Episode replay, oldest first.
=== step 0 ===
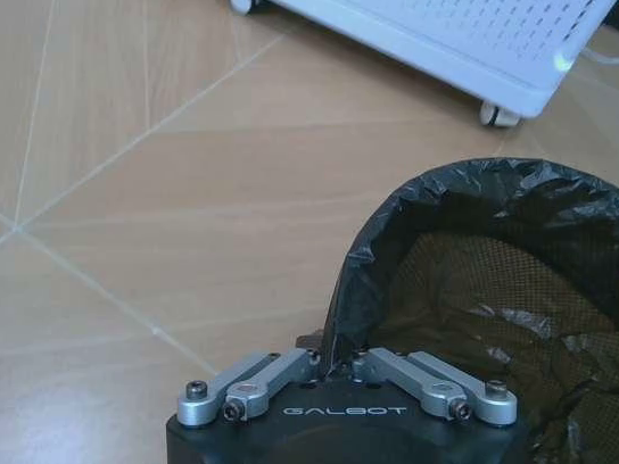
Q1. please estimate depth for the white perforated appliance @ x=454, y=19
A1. about 23.0 inches

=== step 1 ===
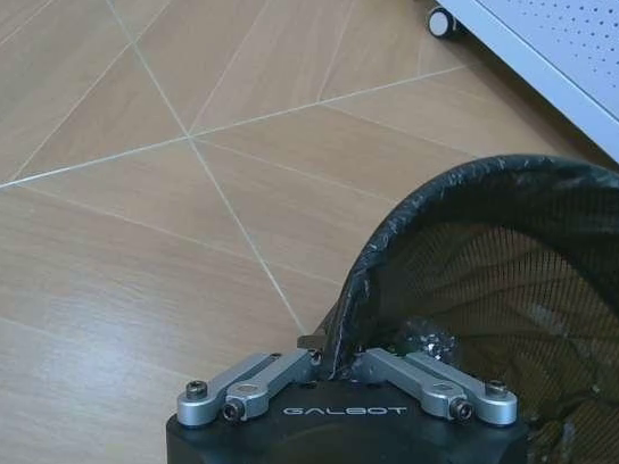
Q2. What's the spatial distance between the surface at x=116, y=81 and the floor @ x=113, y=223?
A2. about 9.0 inches

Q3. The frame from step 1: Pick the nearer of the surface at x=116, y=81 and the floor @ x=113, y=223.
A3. the floor @ x=113, y=223

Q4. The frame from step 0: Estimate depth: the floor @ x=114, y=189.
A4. about 20.2 inches

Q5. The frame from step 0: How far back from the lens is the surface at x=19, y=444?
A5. about 13.7 inches

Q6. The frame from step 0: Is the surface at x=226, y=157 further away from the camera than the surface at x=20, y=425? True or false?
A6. true

